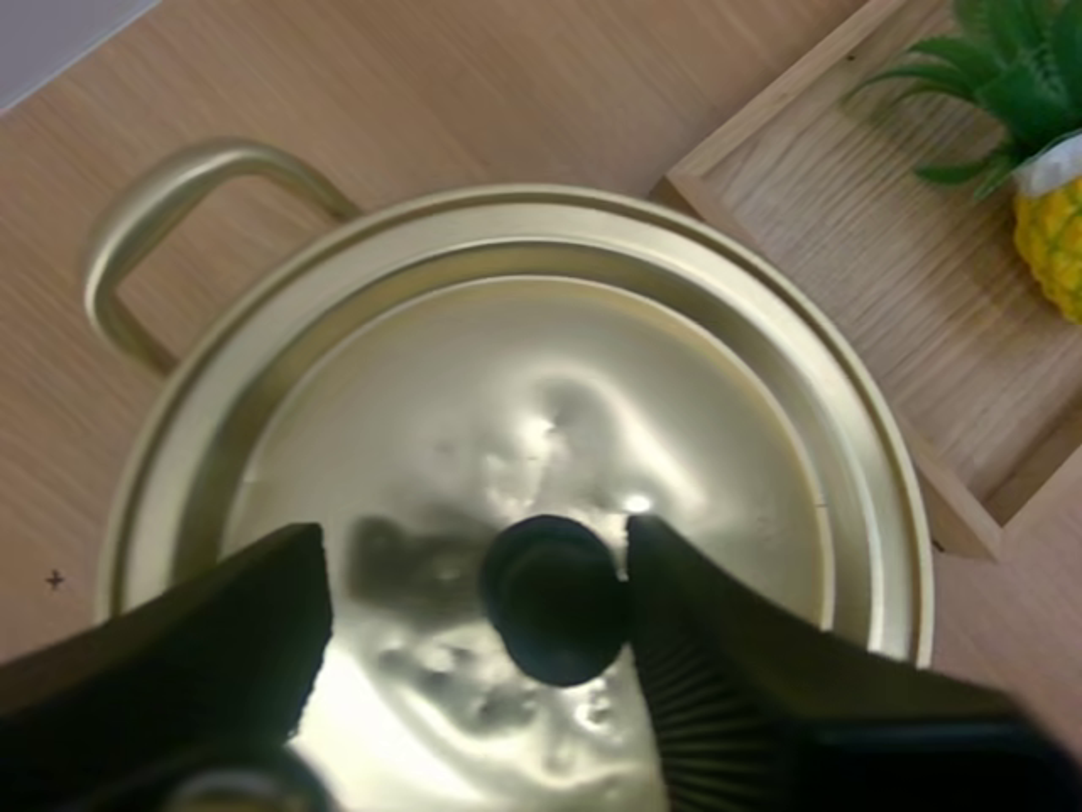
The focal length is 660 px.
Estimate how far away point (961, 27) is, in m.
0.202
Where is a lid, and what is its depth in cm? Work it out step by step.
Position in the image: (482, 359)
Opposite edges: (121, 495), (919, 500)
Apparent span = sqrt((919 - 121)^2 + (500 - 495)^2) = 798 px
Actual span: about 16.4 cm
Distance = focal length * actual span / apparent span = 660 * 16.4 / 798 = 13.6 cm
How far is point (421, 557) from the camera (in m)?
0.131
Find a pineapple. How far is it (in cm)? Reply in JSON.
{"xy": [1011, 60], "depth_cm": 18.5}
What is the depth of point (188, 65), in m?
0.213
